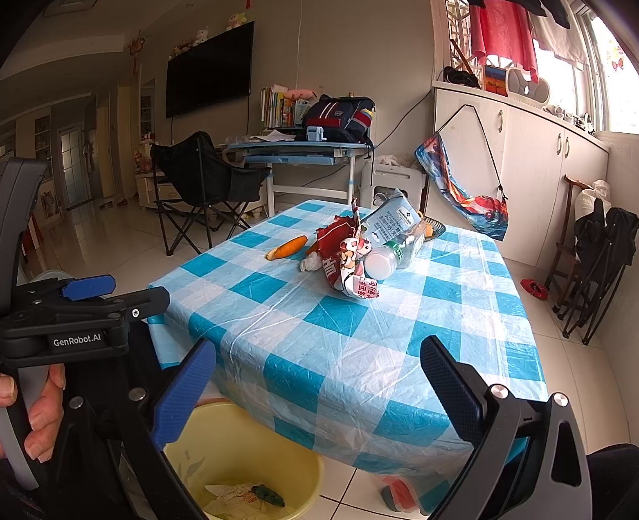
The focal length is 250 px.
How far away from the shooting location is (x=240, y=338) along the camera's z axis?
0.23 metres

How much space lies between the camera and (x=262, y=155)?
54.34 inches

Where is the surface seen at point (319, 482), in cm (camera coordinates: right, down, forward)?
(0.0, 27.5, 22.2)

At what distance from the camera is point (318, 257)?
34.5 centimetres

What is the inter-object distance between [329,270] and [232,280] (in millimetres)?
130

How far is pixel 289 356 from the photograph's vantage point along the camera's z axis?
210mm

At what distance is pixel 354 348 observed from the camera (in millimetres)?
224

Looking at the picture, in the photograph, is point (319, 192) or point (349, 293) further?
point (319, 192)

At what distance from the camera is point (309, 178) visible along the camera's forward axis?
173.0cm

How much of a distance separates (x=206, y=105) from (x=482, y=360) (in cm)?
249.1

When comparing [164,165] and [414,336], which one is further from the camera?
[164,165]

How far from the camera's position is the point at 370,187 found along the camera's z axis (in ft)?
4.58

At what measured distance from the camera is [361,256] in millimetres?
338

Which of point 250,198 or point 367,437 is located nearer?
point 367,437

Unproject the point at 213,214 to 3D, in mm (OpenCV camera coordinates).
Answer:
(-830, -361, 1832)

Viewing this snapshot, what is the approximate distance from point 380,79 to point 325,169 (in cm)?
74.9

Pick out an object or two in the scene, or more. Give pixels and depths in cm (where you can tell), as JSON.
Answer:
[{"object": "orange peel", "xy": [287, 247], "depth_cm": 38.8}, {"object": "red snack bag", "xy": [338, 257]}, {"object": "blue-grey carton", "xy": [394, 221], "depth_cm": 32.0}, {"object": "blue checked table", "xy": [359, 344], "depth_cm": 22.9}, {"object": "black folding chair", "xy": [203, 175], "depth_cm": 99.9}, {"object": "plastic bottle", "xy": [394, 253], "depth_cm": 31.7}]

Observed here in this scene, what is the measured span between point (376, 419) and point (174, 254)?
4.968 feet
